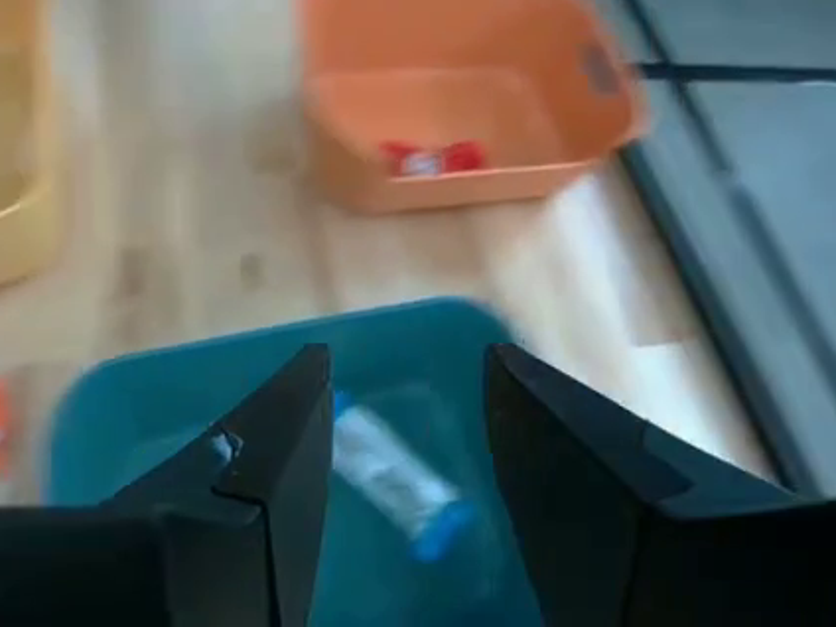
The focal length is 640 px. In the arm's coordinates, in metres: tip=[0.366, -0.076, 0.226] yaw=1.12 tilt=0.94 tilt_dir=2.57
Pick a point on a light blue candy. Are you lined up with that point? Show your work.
Light blue candy: pixel (397, 474)
Where the gripper would land if lowered straight down: (303, 569)
Gap right in the picture ≈ 0.040 m
Gap up in the picture ≈ 0.041 m
Picture right, in the arm's axes = (cos(yaw), sin(yaw)) = (cos(1.12), sin(1.12)) = (0.436, 0.900)
Picture up, in the arm's axes = (-sin(yaw), cos(yaw)) = (-0.900, 0.436)
Move = gap right × picture right + gap up × picture up = 0.040 × (0.436, 0.900) + 0.041 × (-0.900, 0.436) = (-0.019, 0.054) m
Goal = tip + move = (0.366, -0.076) + (-0.019, 0.054) = (0.347, -0.022) m
Length of the move = √((-0.019)² + 0.054²) = 0.057 m
Lined up (within 0.02 m)? 0.057 ≥ 0.02, so no
